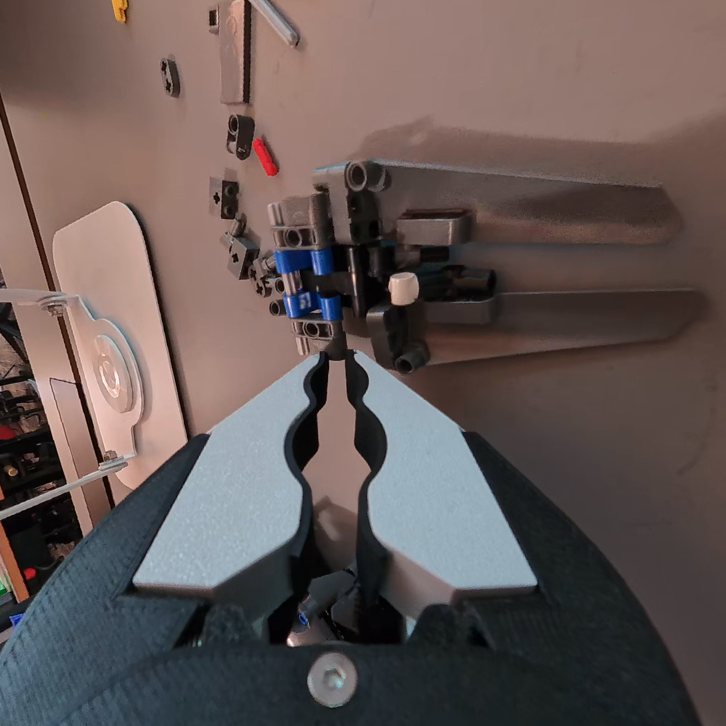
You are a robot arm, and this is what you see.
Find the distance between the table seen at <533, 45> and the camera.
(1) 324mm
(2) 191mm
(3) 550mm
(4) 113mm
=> (4)
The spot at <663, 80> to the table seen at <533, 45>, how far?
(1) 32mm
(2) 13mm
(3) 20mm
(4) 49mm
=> (1)
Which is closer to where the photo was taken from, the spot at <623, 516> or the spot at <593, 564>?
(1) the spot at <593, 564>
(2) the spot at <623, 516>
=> (1)
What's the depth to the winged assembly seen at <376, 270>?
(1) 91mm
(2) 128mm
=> (2)
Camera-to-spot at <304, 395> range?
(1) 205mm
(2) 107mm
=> (2)
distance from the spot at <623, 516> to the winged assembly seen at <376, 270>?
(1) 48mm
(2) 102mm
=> (2)
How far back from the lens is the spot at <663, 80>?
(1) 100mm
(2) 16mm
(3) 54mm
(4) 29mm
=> (1)
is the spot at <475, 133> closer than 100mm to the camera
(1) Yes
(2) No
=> (2)
